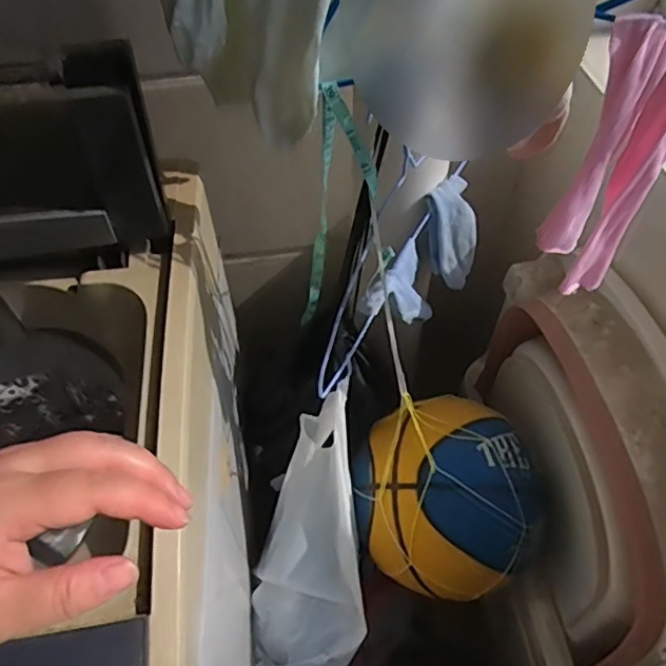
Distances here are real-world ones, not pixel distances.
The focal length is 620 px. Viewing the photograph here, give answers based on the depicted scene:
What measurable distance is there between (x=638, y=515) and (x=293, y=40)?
50.5cm

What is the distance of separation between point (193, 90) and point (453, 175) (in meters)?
0.320

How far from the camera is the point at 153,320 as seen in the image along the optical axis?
21.60 inches

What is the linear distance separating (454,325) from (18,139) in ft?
2.090

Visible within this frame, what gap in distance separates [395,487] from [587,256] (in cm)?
32.2

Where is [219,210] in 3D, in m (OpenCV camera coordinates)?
(-0.156, -0.169, 0.834)

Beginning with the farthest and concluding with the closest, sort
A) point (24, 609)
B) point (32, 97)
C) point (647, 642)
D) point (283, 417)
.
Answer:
1. point (283, 417)
2. point (647, 642)
3. point (32, 97)
4. point (24, 609)

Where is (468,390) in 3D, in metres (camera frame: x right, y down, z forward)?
(0.204, 0.086, 0.949)

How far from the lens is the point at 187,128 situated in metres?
0.738

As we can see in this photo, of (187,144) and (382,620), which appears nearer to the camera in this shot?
(187,144)

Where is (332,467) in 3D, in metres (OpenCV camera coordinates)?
(-0.001, 0.149, 0.695)

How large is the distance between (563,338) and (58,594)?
1.804ft

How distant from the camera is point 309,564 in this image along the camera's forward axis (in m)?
0.725

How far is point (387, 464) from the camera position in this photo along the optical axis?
0.687 metres

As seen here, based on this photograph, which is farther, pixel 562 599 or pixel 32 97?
pixel 562 599

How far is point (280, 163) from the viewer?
2.760 feet

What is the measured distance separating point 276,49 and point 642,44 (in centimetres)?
25.5

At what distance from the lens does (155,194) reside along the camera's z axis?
0.559 meters

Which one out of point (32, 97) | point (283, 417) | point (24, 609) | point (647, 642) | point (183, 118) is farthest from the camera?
point (283, 417)

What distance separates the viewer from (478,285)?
0.905 m

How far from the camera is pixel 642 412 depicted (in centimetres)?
58.6

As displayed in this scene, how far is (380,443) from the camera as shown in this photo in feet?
2.348

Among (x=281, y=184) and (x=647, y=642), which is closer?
(x=647, y=642)
